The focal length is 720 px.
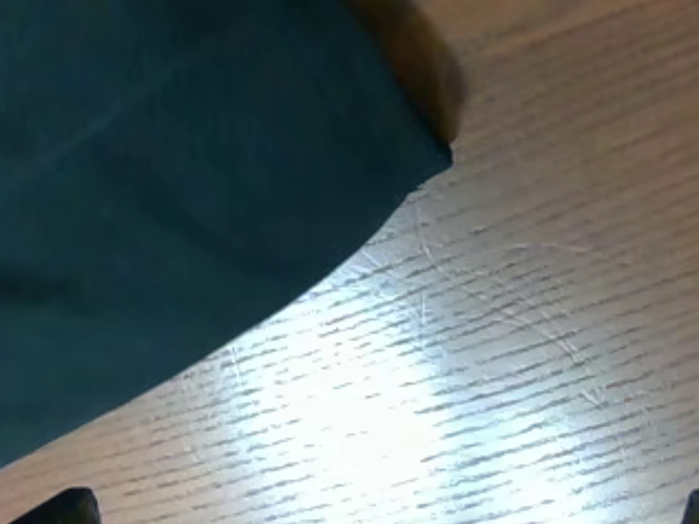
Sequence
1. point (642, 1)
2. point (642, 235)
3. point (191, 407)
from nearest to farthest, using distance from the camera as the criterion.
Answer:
point (642, 1) < point (642, 235) < point (191, 407)

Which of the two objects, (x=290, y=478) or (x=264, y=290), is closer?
(x=264, y=290)

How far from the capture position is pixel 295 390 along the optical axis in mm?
212

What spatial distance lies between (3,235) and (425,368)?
0.403 feet

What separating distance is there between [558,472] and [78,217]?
156 millimetres

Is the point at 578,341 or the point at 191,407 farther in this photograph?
the point at 191,407

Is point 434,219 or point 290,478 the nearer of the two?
point 434,219

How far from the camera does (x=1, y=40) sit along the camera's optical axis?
182 millimetres

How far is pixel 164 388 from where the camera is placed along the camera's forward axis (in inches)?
8.58

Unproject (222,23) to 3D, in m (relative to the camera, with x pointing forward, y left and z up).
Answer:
(0.173, 0.030, 0.056)

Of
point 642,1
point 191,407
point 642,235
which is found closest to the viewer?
point 642,1

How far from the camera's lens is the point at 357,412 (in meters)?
0.212

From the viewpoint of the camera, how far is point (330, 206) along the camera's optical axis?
187 mm

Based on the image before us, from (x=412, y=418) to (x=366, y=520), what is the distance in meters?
0.042

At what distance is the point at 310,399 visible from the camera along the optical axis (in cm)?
21.3

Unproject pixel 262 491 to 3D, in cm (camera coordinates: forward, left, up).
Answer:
(22.8, 2.8, -7.4)

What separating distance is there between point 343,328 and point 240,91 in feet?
0.229

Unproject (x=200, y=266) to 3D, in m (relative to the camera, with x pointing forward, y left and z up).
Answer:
(0.198, 0.040, -0.001)

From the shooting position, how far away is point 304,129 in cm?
18.0

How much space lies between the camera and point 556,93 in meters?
0.171

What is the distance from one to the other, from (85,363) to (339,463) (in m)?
0.082

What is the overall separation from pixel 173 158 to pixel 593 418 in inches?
5.41

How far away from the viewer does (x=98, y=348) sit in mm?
212
